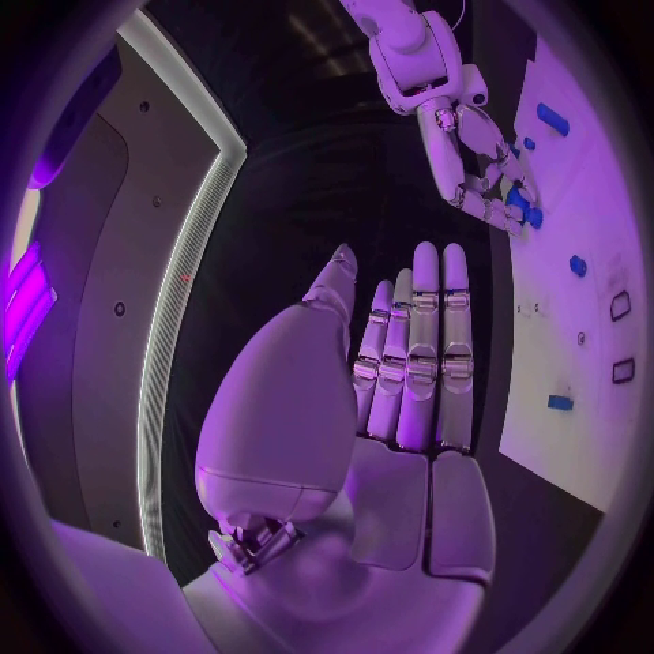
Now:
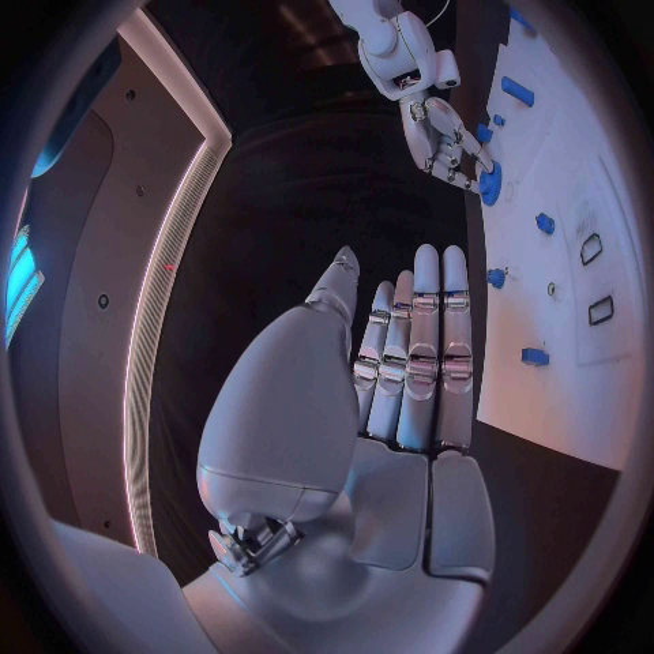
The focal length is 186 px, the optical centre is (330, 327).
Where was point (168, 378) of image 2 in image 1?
[182, 385]
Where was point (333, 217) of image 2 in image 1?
[349, 231]
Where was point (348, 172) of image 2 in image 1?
[363, 185]
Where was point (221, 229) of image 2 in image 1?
[236, 241]
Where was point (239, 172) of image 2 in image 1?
[253, 183]
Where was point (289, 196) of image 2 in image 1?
[304, 210]
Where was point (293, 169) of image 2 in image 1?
[308, 182]
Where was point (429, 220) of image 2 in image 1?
[447, 234]
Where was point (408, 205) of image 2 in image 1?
[424, 219]
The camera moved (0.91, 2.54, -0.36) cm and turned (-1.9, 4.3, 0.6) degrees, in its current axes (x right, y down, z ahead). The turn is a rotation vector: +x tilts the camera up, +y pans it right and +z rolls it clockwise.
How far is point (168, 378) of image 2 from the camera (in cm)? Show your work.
Same point in image 1: (182, 385)
Lens distortion: too large to triangulate
Depth by eye ≈ 92.4 cm
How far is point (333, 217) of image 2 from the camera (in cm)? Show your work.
Same point in image 1: (349, 231)
Lens distortion: too large to triangulate
Depth by eye ≈ 70.2 cm
